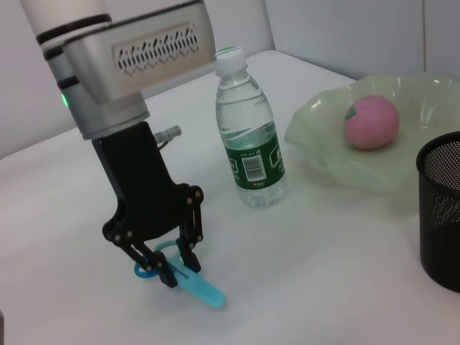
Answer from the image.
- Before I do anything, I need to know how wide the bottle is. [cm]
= 5.8
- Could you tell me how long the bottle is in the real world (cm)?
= 17.9
